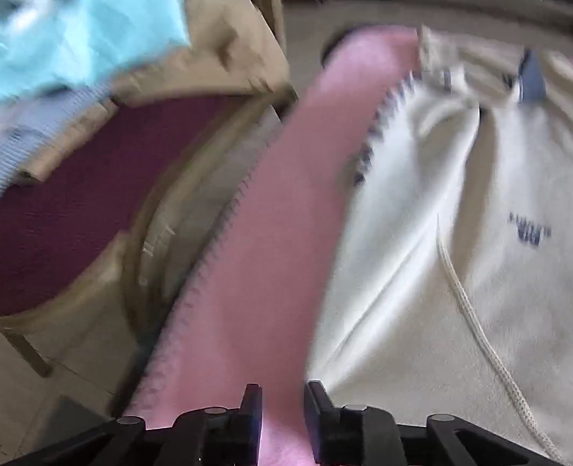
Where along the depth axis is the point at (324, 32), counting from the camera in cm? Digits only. 165.1
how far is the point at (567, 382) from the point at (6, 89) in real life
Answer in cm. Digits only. 37.6
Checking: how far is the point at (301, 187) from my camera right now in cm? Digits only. 28.5
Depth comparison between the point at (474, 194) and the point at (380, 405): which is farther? point at (474, 194)
